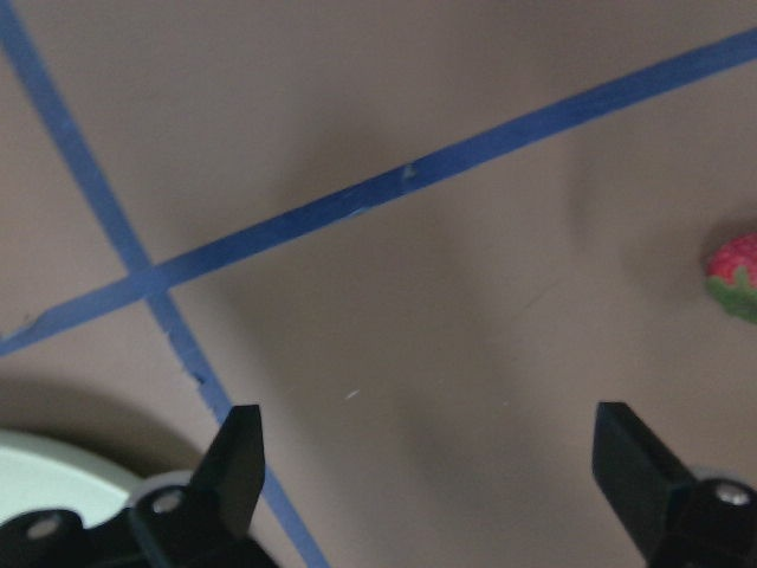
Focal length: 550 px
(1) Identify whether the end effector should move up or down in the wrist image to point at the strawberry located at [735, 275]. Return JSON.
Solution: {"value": "up"}
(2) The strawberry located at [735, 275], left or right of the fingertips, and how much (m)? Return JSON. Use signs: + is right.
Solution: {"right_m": 0.10}
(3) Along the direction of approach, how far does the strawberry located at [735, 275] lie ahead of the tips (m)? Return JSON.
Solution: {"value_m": 0.04}
